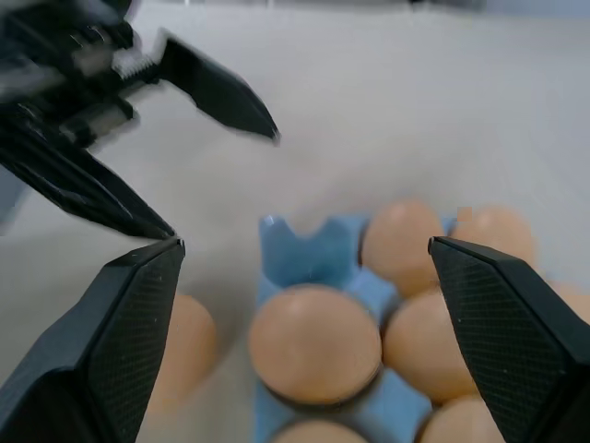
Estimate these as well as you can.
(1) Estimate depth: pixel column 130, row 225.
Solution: approximately 121 mm
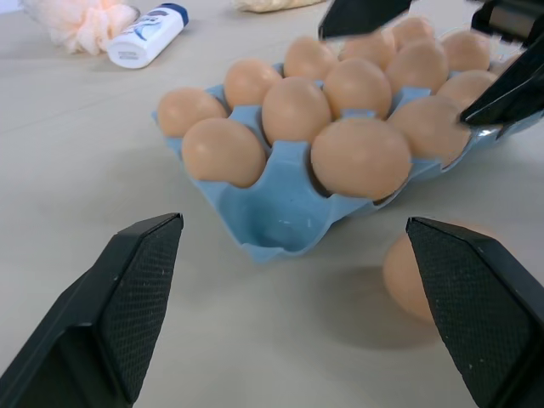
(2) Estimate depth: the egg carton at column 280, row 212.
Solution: approximately 171 mm
